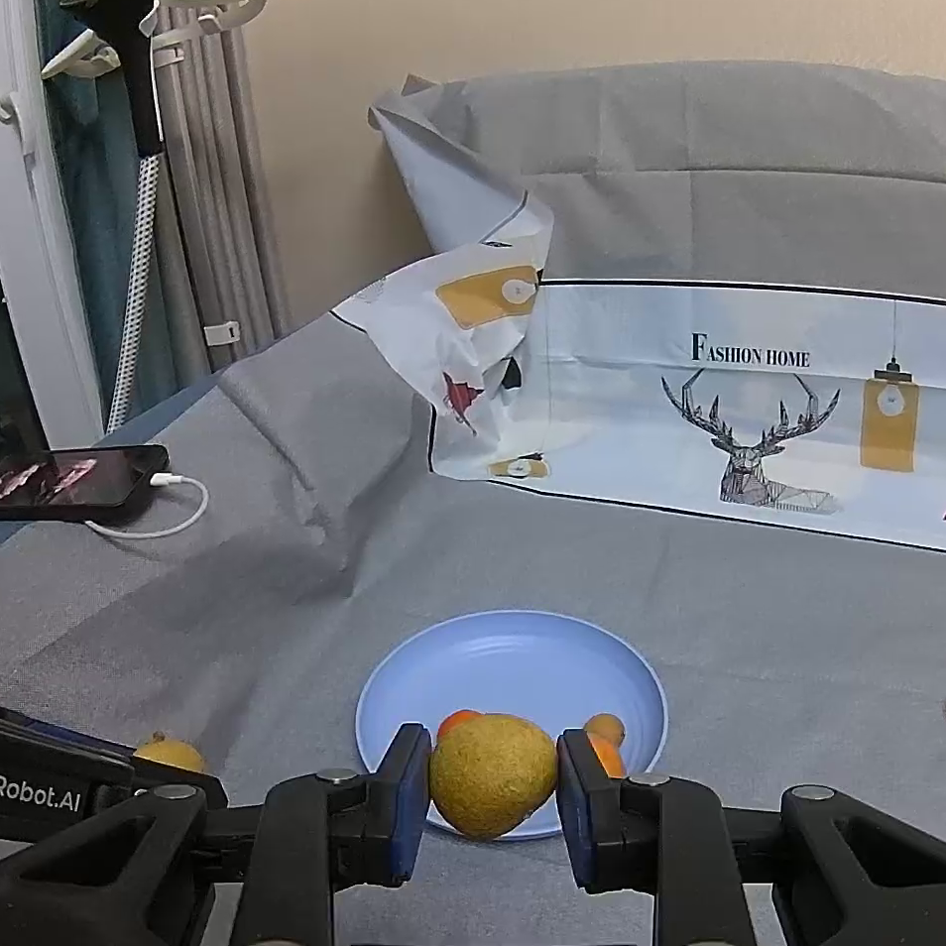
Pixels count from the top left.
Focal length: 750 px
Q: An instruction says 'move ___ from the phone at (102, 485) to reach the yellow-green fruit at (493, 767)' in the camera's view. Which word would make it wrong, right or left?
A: left
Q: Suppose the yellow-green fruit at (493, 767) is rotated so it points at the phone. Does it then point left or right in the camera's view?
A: left
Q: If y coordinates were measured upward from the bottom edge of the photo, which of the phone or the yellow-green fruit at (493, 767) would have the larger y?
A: the phone
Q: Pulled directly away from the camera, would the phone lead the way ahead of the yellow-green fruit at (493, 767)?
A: yes
